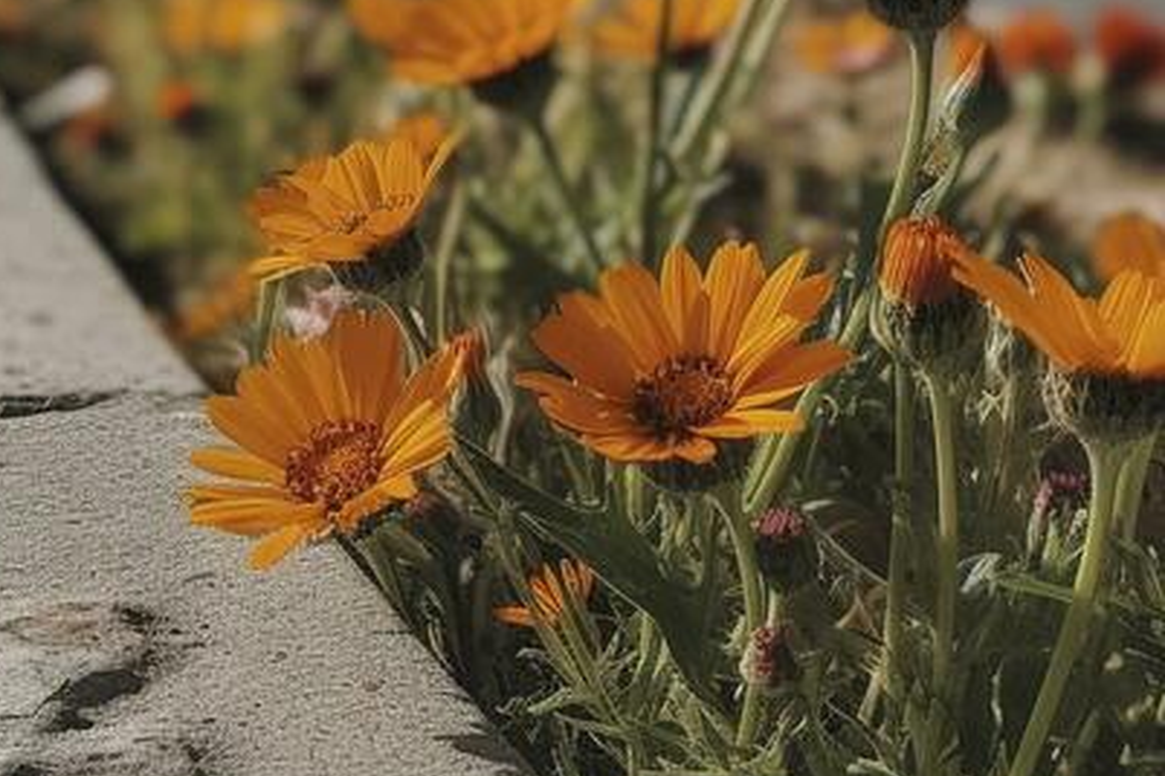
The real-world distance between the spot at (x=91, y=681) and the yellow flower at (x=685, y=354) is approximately 4.4 inches.
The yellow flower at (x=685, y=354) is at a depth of 25.9 inches.
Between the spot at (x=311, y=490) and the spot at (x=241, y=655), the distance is 2.3 inches.
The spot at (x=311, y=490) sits 26.5 inches from the camera.
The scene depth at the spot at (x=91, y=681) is 27.9 inches.
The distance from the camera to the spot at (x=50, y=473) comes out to 31.4 inches.
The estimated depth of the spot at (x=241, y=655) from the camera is 28.6 inches.
